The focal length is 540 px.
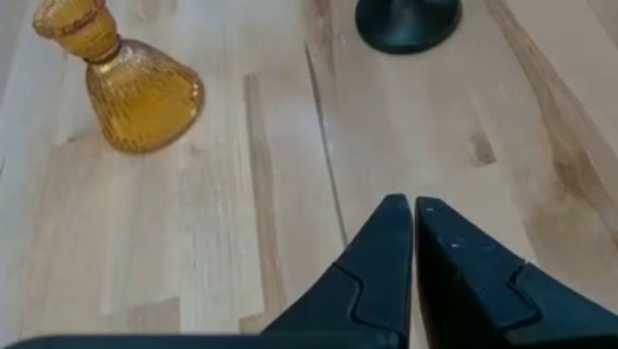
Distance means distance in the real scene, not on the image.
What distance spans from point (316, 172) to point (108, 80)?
0.131m

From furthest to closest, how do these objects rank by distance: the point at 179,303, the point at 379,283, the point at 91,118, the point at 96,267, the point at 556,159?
the point at 91,118
the point at 96,267
the point at 179,303
the point at 556,159
the point at 379,283

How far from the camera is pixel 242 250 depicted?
289 millimetres

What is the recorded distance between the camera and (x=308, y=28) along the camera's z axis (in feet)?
1.172

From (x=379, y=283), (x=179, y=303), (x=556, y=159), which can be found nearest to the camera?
(x=379, y=283)

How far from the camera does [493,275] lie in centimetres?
7.1

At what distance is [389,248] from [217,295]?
8.40 inches

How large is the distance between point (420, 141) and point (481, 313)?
231 mm

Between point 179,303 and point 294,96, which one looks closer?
point 179,303

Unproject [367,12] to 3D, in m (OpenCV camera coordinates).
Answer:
(0.038, -0.103, 0.336)

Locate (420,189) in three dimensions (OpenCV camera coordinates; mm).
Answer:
(58, 8, 276)

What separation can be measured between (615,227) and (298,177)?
16.2 cm

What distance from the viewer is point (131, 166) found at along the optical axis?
1.116ft

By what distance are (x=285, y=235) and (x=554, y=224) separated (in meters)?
0.134

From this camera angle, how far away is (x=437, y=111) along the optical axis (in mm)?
296

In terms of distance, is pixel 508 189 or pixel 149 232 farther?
pixel 149 232

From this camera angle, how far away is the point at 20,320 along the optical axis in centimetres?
30.7

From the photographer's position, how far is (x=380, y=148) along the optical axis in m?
0.295

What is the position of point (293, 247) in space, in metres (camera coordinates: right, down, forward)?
(-0.007, 0.037, 0.281)

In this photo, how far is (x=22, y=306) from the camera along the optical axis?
31.1 cm

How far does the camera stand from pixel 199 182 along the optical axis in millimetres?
319

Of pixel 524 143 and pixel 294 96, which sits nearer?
pixel 524 143
